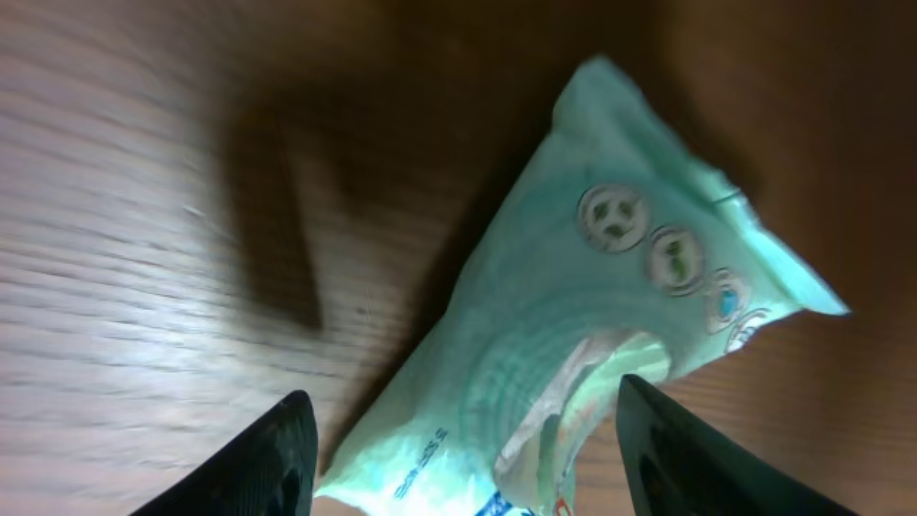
Is the green packet at (628,277) on the left or right of the gripper as seen in the photo?
right
How far is the green packet at (628,277) in front of your fingers, counting only the gripper's forward direction? Give it in inches.
0.4 inches
